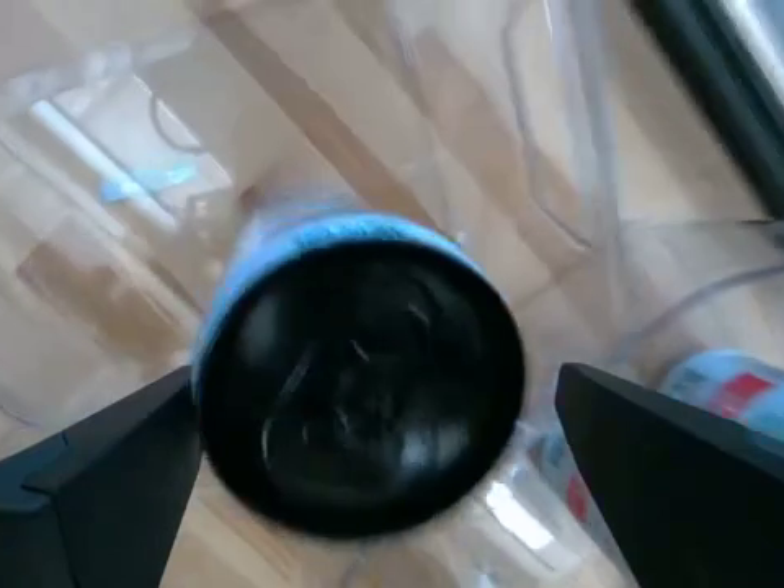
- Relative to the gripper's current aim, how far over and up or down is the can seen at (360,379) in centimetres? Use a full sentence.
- Relative to where the gripper currently aims, the can seen at (360,379) lies 0.7 centimeters left and 1.1 centimeters up.
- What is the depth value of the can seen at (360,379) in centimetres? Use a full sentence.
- From the look of it, the can seen at (360,379) is 8.9 centimeters from the camera.
